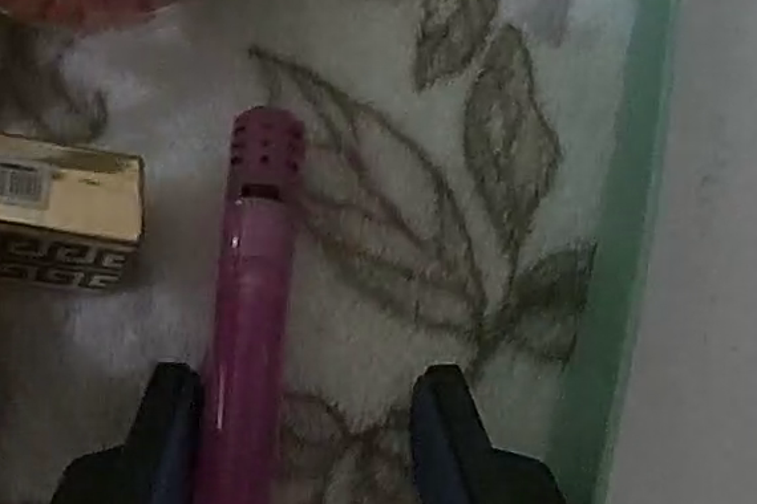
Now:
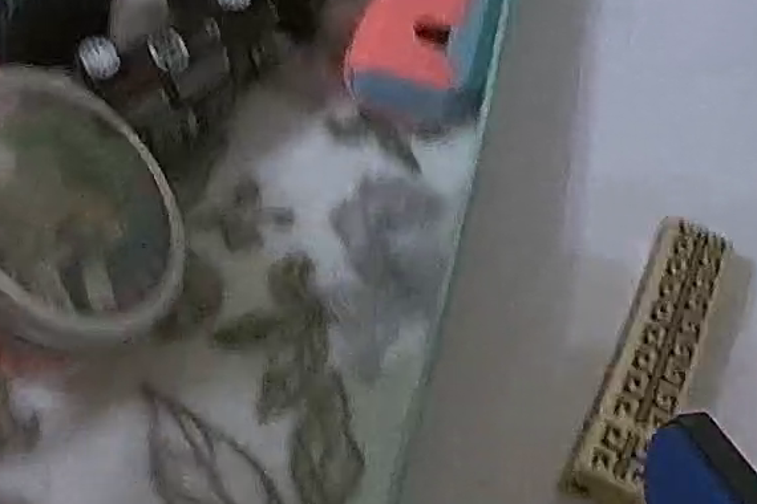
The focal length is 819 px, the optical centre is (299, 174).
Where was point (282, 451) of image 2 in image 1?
[451, 131]
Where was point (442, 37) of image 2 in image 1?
out of view
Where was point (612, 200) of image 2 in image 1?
out of view
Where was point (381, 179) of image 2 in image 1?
out of view
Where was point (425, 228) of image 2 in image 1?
out of view
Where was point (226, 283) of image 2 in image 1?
out of view
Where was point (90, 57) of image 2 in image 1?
out of view
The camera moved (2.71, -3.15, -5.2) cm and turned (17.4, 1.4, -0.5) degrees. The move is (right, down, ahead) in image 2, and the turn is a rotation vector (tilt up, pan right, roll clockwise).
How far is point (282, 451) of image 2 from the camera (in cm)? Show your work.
Match in image 1: (451, 131)
Lens distortion: too large to triangulate
Depth ~ 19.0 cm
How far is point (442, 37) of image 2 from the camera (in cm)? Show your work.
Match in image 1: out of view, so can't triangulate
Depth ~ 25.1 cm
